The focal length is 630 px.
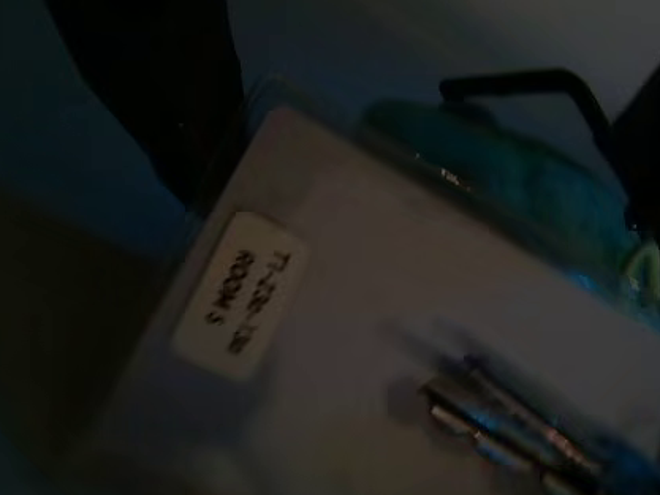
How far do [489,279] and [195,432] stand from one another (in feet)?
0.173

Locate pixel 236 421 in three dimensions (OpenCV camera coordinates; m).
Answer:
(-0.013, 0.024, 0.087)

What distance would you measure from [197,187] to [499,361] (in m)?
0.055

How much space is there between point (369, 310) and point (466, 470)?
0.097 feet

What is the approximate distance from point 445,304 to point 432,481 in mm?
28

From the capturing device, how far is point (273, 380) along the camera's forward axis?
0.090 metres

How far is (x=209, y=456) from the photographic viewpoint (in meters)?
0.085

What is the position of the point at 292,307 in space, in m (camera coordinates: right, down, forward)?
(-0.005, 0.009, 0.092)

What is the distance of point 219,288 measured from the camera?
89 mm

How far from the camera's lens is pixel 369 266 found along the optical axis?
0.320 feet

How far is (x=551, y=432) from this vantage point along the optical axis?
3.92 inches

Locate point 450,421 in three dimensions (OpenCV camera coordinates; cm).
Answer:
(1.9, 2.7, 9.6)

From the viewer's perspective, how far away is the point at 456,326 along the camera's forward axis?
10.0 cm

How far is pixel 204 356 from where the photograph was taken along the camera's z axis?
3.43 inches

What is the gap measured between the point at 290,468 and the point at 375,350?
0.021 meters

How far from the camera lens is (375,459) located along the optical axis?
0.091m

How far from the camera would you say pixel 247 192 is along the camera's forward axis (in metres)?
0.091

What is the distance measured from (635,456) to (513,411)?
2.4 cm
